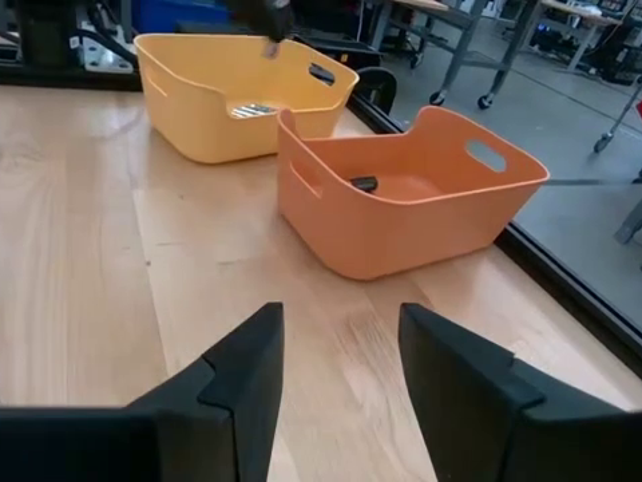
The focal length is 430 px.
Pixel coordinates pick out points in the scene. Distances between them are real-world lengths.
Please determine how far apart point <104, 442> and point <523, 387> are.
58 mm
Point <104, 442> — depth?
35 mm
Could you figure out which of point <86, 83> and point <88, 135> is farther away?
Point <86, 83>
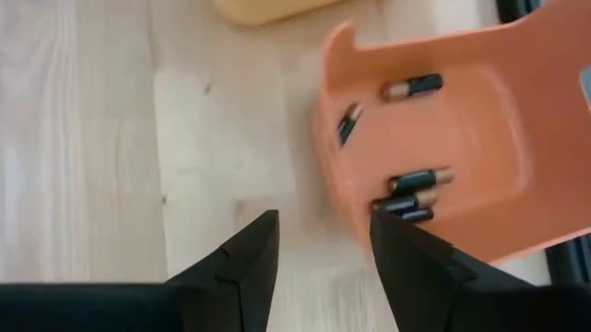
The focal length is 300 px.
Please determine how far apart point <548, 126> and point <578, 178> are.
44 mm
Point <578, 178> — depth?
208 mm
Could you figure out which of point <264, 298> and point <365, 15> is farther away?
Point <365, 15>
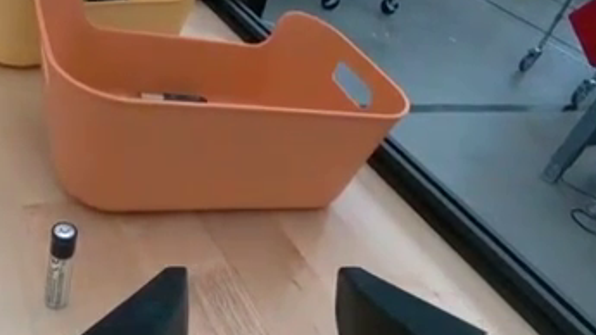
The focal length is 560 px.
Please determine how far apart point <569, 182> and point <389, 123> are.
2717 mm
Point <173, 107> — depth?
249 mm
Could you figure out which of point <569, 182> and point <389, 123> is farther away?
Point <569, 182>
